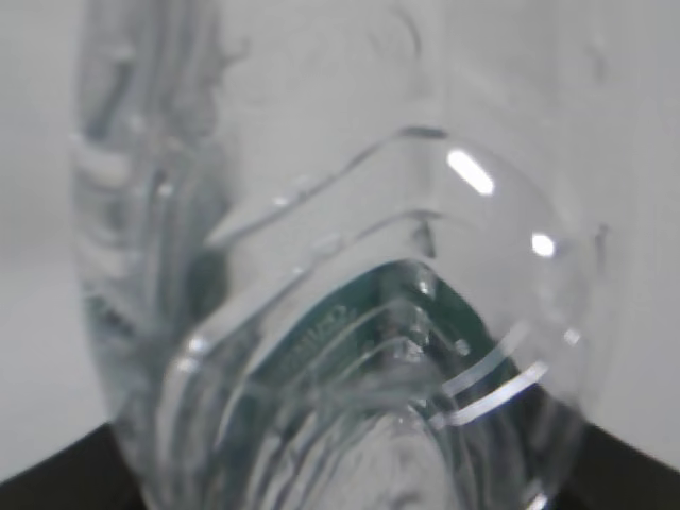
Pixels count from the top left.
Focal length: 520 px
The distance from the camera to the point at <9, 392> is 0.307 m.
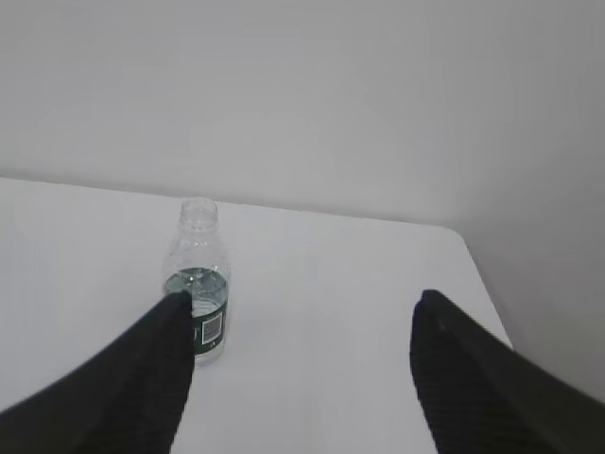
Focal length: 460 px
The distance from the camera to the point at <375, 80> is 0.615 m.
